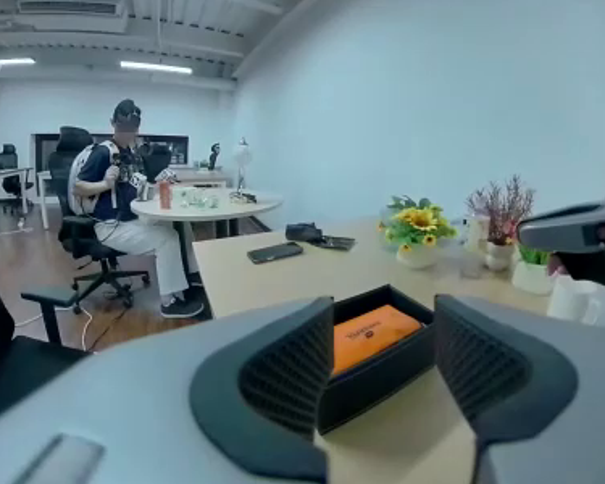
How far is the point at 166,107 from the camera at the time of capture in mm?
4495

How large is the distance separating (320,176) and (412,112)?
1.09 meters

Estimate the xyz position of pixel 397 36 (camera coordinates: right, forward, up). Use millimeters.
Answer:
(509, 1073, 1261)

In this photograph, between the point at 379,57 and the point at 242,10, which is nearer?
the point at 379,57

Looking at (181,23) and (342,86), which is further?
(181,23)

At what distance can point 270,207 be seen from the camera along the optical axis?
1.54 metres

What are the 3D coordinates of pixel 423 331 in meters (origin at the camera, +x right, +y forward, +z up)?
(0.150, 0.297, -0.126)

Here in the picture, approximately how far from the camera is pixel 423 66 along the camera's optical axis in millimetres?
989

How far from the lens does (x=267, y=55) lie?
2929 millimetres

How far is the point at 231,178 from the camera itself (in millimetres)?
5069

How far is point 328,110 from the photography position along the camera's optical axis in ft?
6.07

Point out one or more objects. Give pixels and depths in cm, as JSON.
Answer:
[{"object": "orange pack", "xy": [375, 333], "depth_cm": 32.3}, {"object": "box", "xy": [371, 386], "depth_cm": 28.6}]

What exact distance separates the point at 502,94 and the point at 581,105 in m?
0.35

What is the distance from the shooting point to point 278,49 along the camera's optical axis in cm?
258.2

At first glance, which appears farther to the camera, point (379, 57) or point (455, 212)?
point (379, 57)

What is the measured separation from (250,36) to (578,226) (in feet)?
15.41

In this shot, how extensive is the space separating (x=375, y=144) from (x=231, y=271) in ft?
4.03

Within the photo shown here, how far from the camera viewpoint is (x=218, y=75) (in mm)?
4671
